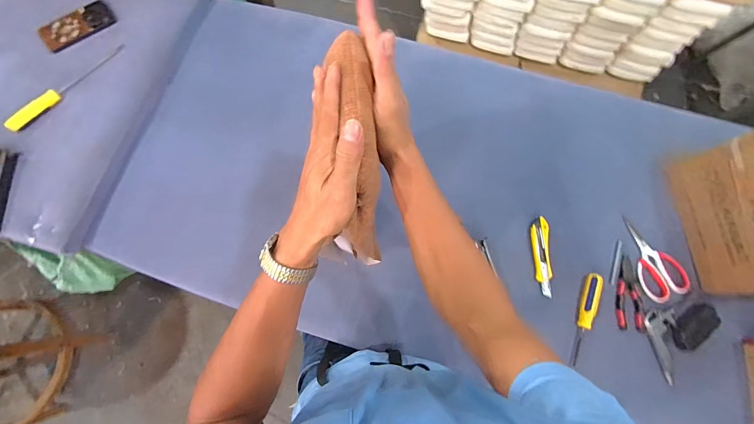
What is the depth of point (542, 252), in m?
0.690
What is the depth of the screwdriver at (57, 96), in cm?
71.5
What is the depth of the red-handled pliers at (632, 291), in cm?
67.8
